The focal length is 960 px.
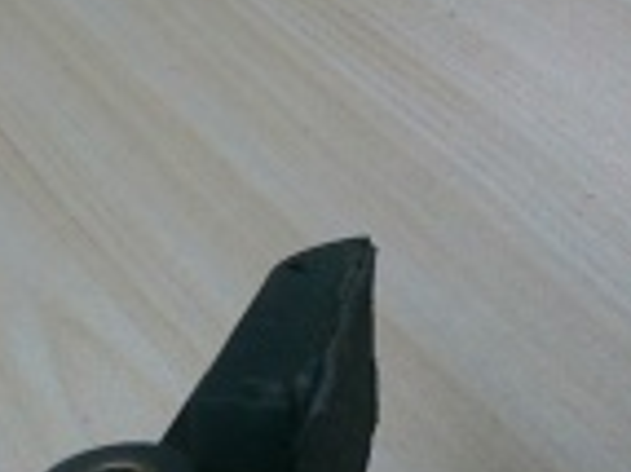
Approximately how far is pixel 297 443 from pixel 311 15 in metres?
0.155

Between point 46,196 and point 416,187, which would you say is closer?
point 416,187

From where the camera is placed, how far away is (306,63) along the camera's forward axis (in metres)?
0.203

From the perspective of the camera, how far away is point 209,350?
0.173m

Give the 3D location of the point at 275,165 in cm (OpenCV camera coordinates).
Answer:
(-0.7, -1.4, 19.1)

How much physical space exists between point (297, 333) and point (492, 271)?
0.093m

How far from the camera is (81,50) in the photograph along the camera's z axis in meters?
0.222

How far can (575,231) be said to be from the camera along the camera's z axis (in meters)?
0.166

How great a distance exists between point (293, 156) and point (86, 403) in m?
0.059

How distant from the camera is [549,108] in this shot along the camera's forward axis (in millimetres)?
181

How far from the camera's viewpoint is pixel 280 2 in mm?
215

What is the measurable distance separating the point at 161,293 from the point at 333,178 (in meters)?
0.038

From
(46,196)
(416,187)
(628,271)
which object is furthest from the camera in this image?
(46,196)

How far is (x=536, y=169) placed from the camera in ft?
0.572

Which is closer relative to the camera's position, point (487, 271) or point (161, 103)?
point (487, 271)

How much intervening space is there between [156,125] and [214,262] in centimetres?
3.7

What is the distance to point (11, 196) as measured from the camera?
0.204 metres

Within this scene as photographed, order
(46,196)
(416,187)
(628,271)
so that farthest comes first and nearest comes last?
(46,196) > (416,187) > (628,271)

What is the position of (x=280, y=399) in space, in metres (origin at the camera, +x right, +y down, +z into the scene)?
(-0.002, 0.011, 0.069)

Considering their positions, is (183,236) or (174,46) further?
(174,46)

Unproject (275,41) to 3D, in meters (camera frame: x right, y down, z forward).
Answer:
(-0.008, -0.041, 0.209)

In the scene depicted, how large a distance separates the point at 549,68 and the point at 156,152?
0.262ft

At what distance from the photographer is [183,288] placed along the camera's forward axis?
0.182m
